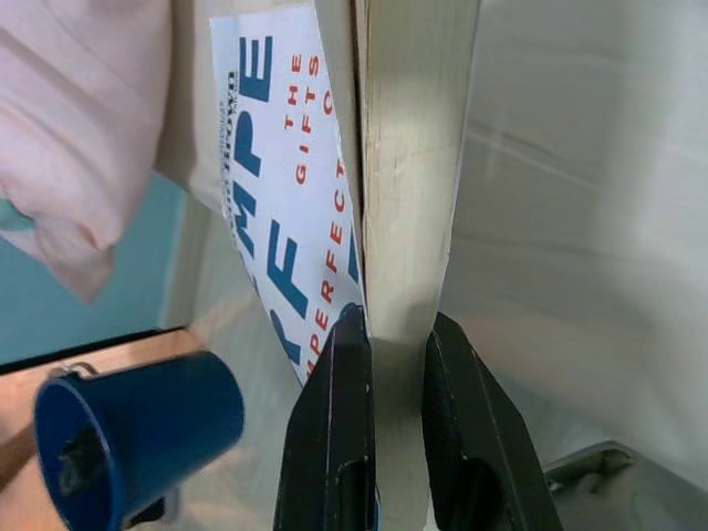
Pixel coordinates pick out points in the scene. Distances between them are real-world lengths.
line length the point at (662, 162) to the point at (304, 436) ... 15.1 cm
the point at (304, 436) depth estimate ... 6.6 cm
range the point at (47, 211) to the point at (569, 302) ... 30.0 cm
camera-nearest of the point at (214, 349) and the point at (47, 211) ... The point at (47, 211)
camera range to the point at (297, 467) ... 6.3 cm
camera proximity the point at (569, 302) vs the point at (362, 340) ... The point at (362, 340)
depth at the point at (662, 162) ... 14.9 cm
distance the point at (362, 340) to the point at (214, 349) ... 98.0 cm
